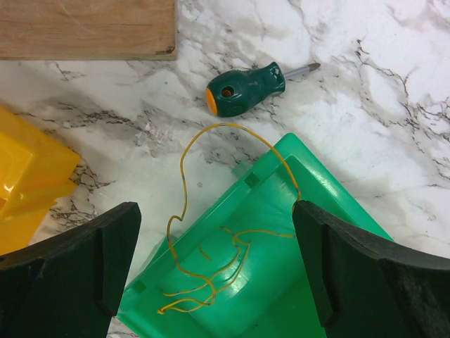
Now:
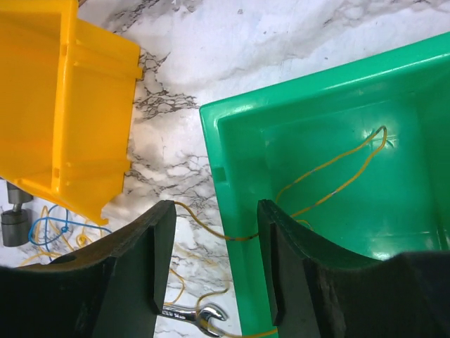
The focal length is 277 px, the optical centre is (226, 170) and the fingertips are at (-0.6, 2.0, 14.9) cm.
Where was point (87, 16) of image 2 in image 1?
[14, 80]
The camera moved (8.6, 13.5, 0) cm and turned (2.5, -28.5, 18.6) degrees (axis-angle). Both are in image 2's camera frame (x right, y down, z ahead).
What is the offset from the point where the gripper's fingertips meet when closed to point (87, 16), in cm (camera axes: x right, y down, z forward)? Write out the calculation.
In image 1: (14, 80)
Lens distortion: small
With the camera's turn undone = (14, 80) rotated by (-2.5, 28.5, -18.6) degrees = (170, 148)
Shift in y = 148 - 16 = 132 px
Pixels from centre = 148 - 170 = -22 px
Depth = (focal length * move down - pixels from centre * move ahead) / shift = (277 * 13.5 - (-22) * 0) / 132 = (3739.5 - 0) / 132 = 3739.5 / 132 = 28.3 cm
Right of the camera ~ -14.5 cm
Down from the camera ~ -15.9 cm
From the fingertips = (right, down, depth) - fingertips = (-14.5, -15.9, 28.3) - (-0.6, 2.0, 14.9) = (-13.9, -17.9, 13.4) cm
Between the fingers? no
